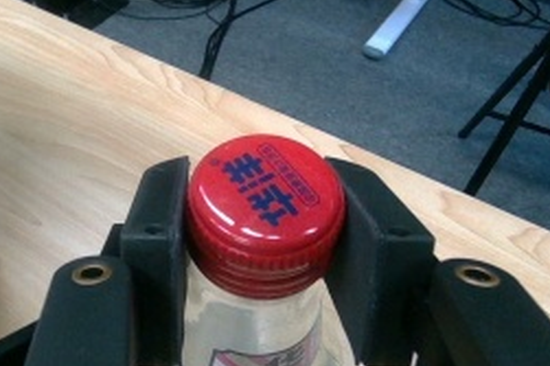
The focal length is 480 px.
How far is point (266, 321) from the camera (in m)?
0.090
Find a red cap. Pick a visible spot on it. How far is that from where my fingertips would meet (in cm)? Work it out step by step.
Where the fingertips would meet: pixel (244, 205), depth ≈ 11.2 cm
Red cap: pixel (264, 213), depth ≈ 8.3 cm
Forward = object depth − fingertip depth = 8.3 − 11.2 = -2.9 cm
Right of the fingertips ≈ 0.1 cm
Down from the fingertips ≈ 0.0 cm
Total distance = √(forward² + right² + down²) = √((-2.9)² + 0.1² + 0.0²) = 2.9 cm
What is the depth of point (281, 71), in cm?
141.6
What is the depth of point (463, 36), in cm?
153.7
